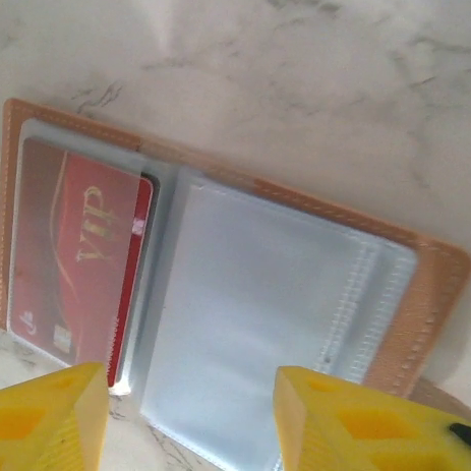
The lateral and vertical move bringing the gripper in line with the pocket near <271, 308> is 2.3 cm right and 0.4 cm up.
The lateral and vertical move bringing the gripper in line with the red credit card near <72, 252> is 4.3 cm left and 0.4 cm up.
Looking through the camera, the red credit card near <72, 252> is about 14.5 cm away.
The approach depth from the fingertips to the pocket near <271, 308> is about 2.5 cm.
